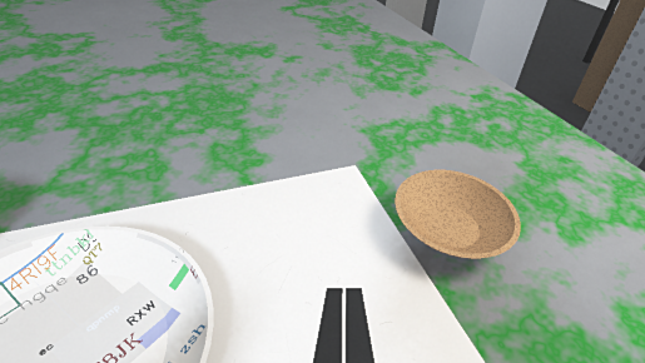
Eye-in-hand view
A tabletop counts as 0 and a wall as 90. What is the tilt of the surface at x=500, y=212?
44°

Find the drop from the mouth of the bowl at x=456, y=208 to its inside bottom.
2.1 cm

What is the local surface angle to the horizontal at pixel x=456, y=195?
39°

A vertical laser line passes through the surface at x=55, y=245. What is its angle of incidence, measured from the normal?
36°

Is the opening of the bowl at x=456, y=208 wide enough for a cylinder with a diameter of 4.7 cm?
yep

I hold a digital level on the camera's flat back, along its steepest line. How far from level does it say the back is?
49°

